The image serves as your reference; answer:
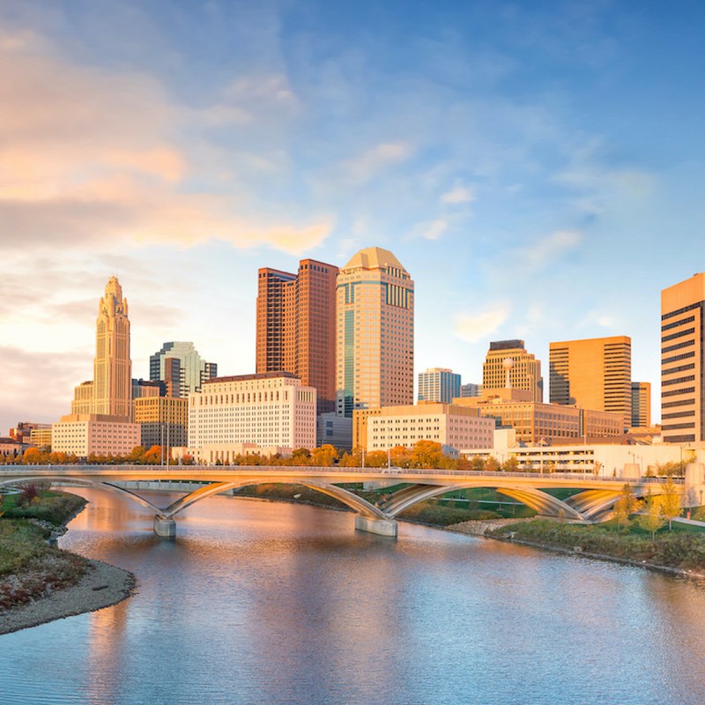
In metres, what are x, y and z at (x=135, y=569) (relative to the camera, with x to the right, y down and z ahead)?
(-18.72, 18.72, 74.12)

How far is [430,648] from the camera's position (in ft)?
161

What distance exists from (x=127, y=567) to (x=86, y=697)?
3768cm

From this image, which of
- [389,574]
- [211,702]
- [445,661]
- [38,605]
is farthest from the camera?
[389,574]

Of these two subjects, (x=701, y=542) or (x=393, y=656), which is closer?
(x=393, y=656)

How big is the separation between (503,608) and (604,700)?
753 inches

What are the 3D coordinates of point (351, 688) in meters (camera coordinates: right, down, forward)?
(-0.06, 16.03, 41.03)

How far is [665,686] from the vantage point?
42.6 m

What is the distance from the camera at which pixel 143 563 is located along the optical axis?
255 feet

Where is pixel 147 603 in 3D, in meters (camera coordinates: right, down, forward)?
(-14.22, 17.40, 59.72)

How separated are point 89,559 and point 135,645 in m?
32.0

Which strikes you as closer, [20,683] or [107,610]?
[20,683]

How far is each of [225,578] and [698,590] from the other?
37.2 m

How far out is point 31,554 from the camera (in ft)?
220

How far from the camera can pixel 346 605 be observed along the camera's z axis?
2381 inches

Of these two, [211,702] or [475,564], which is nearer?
[211,702]

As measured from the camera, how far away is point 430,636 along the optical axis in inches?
2039

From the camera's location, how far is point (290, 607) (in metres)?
59.4

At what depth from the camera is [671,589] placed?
66.9m

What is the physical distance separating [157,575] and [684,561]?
46.0 m

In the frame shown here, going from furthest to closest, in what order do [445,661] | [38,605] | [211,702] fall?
[38,605], [445,661], [211,702]

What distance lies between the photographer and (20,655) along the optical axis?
44844 mm

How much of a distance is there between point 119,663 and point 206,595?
62.7 ft
